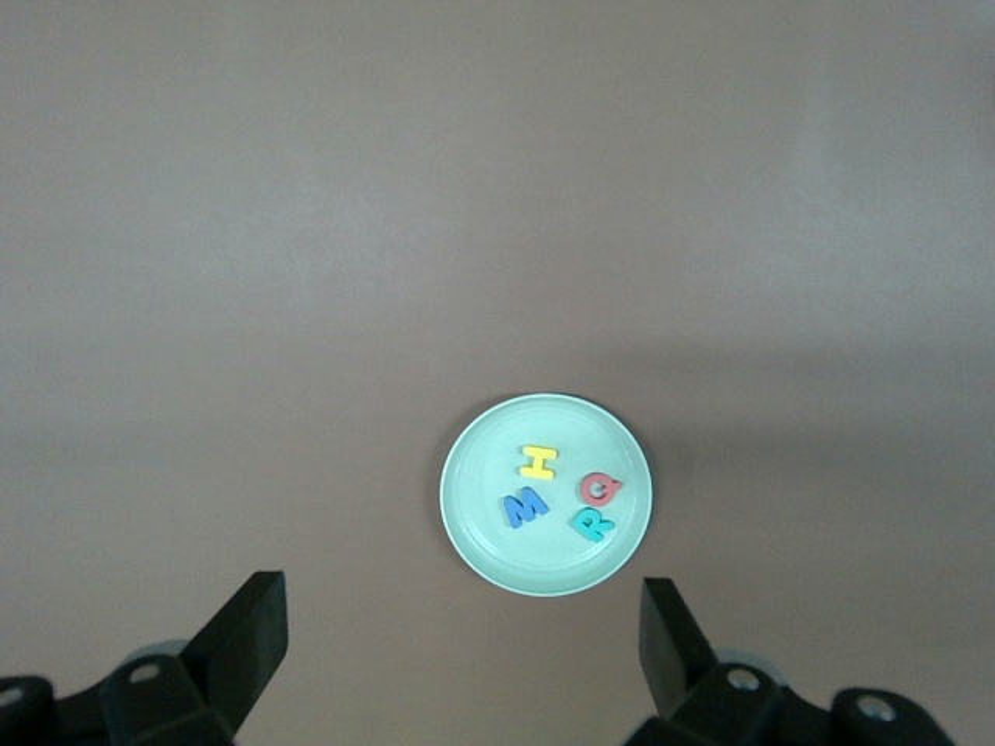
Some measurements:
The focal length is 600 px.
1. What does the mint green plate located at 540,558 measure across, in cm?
About 19.8 cm
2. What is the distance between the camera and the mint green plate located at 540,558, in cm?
About 59.5 cm
